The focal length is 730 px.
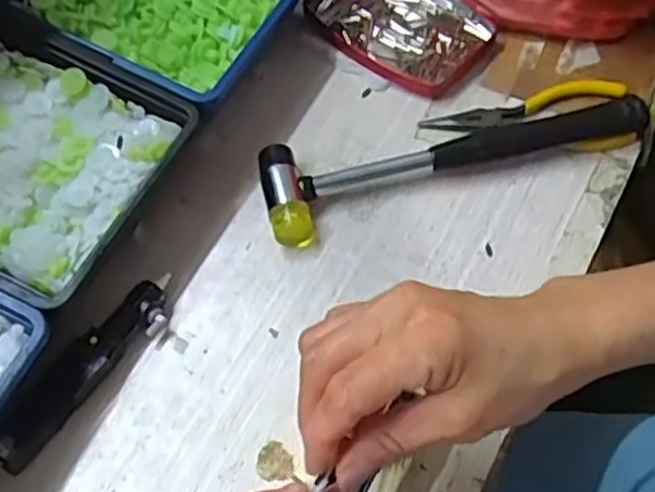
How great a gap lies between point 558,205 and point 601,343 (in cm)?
17.4

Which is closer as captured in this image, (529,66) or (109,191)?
(109,191)

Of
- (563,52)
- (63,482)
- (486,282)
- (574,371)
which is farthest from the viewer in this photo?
(563,52)

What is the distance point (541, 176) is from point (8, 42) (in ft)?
1.088

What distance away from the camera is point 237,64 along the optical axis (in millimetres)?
446

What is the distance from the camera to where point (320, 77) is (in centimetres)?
50.2

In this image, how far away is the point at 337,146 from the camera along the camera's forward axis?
46.8 cm

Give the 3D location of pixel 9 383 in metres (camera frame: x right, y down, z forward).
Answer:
(-0.153, 0.067, 0.346)

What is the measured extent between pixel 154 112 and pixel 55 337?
13.9 cm

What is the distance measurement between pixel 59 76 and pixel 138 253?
0.372 ft

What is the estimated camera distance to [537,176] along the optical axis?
1.475 ft

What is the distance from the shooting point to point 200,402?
15.25 inches

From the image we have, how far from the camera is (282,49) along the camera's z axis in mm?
508

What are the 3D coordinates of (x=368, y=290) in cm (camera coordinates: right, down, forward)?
(2.3, 2.5, 41.4)

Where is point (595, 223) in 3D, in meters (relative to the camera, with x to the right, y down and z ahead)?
(0.157, -0.013, 0.430)

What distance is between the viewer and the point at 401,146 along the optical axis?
1.543ft

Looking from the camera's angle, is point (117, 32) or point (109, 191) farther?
point (117, 32)

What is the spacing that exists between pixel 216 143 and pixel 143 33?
8.1 cm

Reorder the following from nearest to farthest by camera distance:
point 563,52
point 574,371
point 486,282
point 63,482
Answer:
point 574,371 < point 63,482 < point 486,282 < point 563,52

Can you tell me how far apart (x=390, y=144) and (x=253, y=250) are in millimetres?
115

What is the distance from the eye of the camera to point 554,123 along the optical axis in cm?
44.9

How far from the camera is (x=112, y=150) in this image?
41.3cm

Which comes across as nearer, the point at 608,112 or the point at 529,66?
the point at 608,112
